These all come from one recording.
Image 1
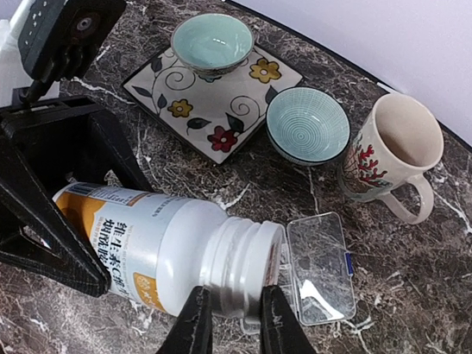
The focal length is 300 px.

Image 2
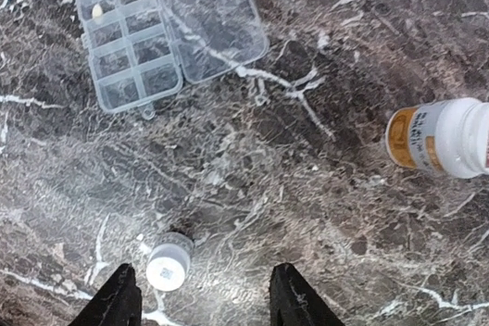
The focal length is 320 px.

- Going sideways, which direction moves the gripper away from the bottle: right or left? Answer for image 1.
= right
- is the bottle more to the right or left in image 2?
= right
